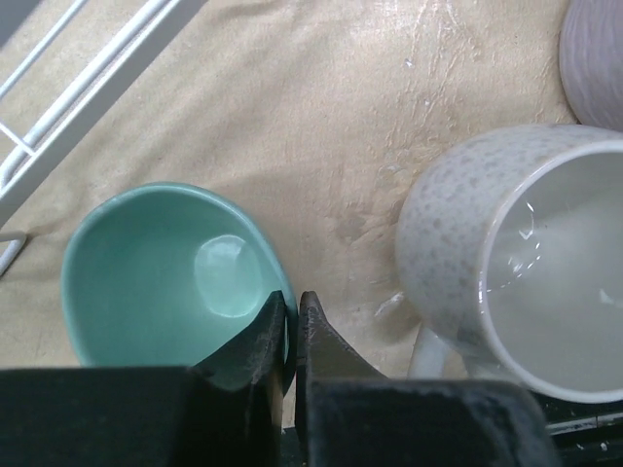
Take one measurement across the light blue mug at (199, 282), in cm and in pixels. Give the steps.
True size ≈ 8.4 cm
Edge pixels: (62, 266), (293, 294)
Size in the image = sqrt((293 - 62)^2 + (294 - 266)^2) = 233 px
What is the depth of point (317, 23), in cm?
17.5
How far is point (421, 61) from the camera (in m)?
0.179
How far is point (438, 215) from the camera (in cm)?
12.6
